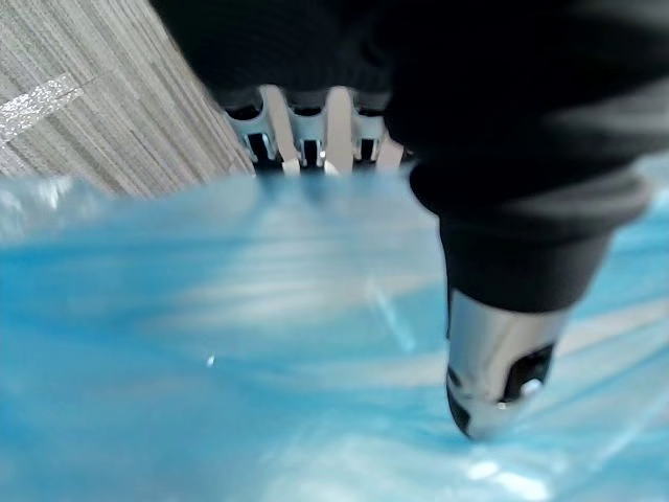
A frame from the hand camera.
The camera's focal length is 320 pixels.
The depth of point (62,66) is seventy-seven centimetres.
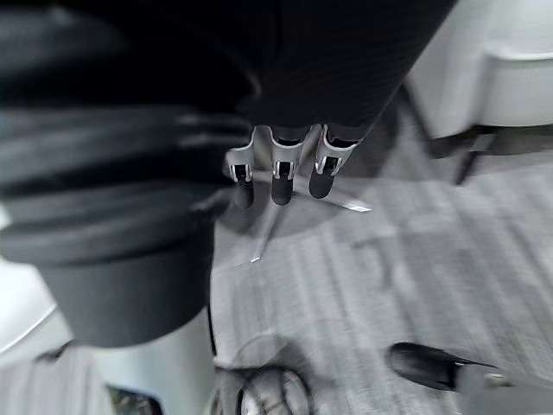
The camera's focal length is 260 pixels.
The depth of point (279,272) is sixty-eight centimetres.
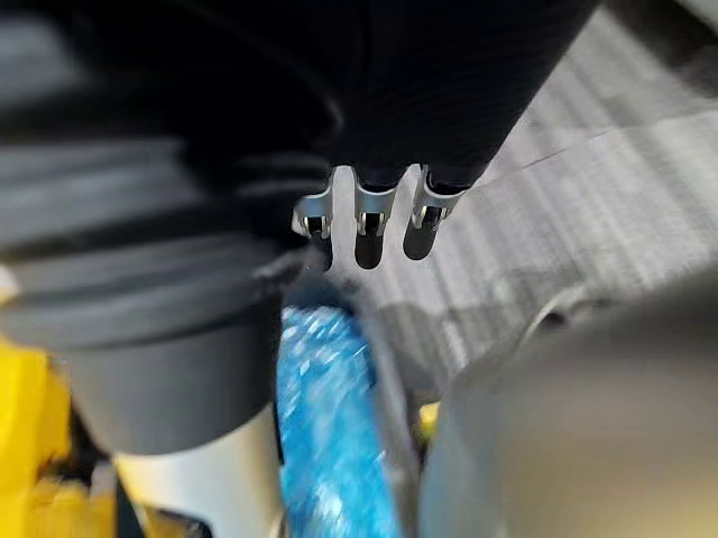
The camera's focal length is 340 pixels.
The depth of point (609,202) is fifty-three centimetres.
